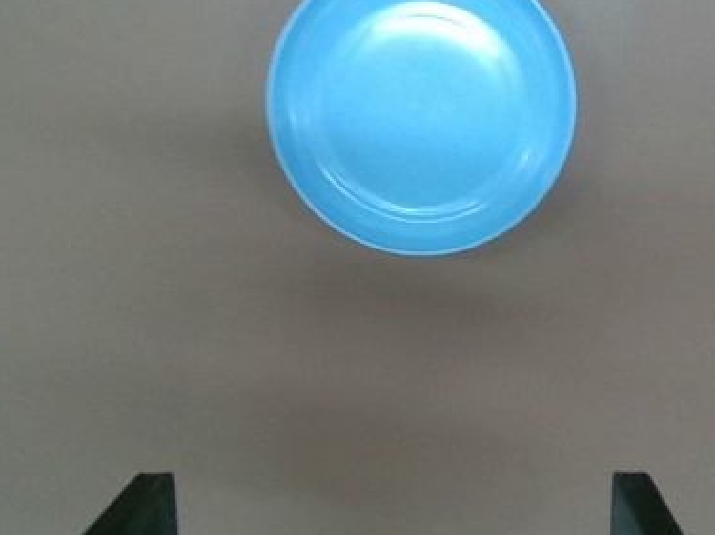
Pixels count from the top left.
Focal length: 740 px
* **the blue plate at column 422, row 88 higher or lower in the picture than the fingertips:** Higher.
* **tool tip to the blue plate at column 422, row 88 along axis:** 0.336 m.
